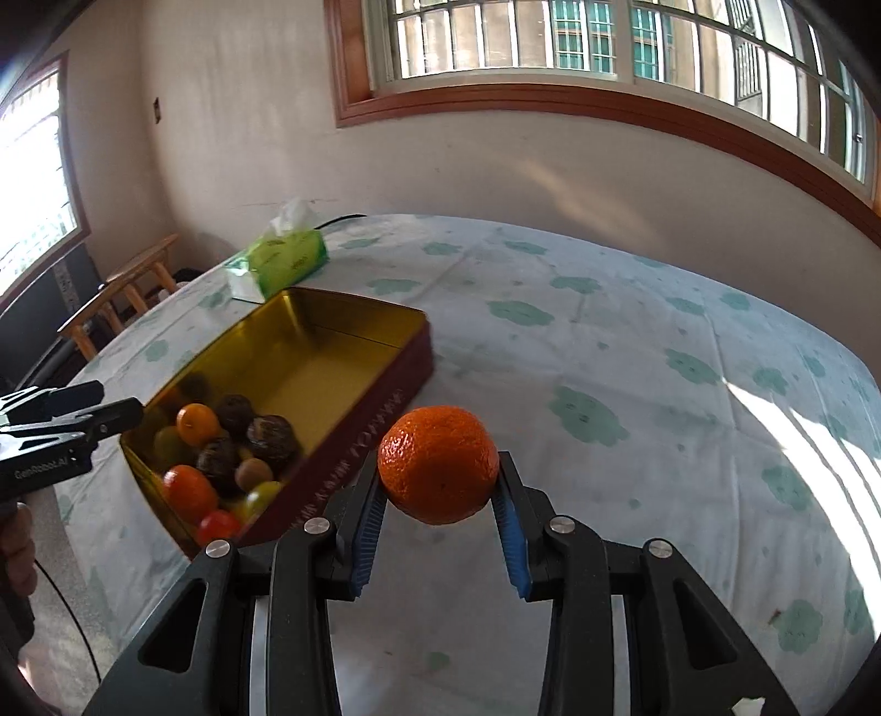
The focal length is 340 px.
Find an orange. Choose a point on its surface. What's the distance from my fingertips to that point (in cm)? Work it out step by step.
Where the fingertips would meet: at (440, 467), depth ≈ 12.9 cm
Orange: at (439, 458), depth ≈ 9.6 cm
Forward = object depth − fingertip depth = 9.6 − 12.9 = -3.3 cm
Right of the fingertips ≈ -0.1 cm
Down from the fingertips ≈ -1.2 cm
Distance = √(forward² + right² + down²) = √((-3.3)² + (-0.1)² + (-1.2)²) = 3.5 cm
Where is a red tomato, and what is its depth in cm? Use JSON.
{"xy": [218, 525], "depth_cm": 15.7}
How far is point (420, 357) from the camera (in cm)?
25.1
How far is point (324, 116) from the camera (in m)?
0.77
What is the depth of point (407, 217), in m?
0.61
